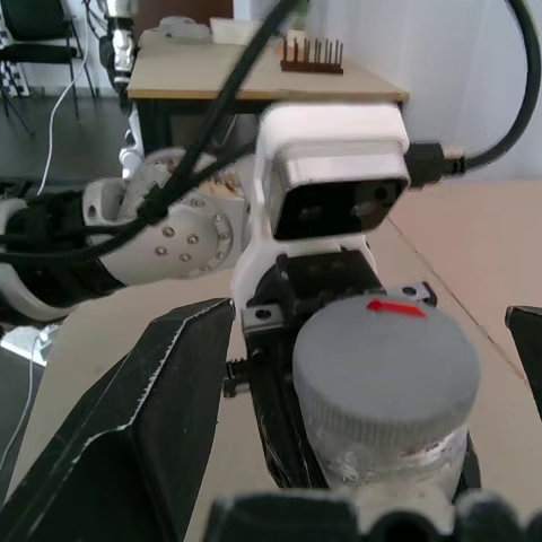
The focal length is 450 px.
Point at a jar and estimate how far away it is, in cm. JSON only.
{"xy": [391, 457], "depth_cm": 9.8}
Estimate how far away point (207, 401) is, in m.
0.083
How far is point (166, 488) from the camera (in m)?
0.064
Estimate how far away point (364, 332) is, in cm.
11.4
